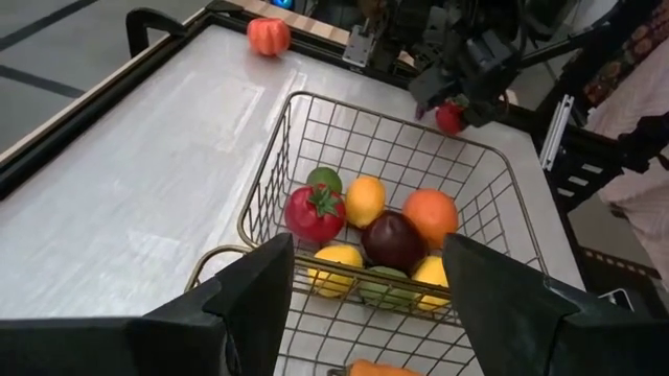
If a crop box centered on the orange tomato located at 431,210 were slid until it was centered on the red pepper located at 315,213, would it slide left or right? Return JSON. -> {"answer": "left"}
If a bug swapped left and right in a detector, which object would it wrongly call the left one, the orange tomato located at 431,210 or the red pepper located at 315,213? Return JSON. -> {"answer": "the orange tomato"}
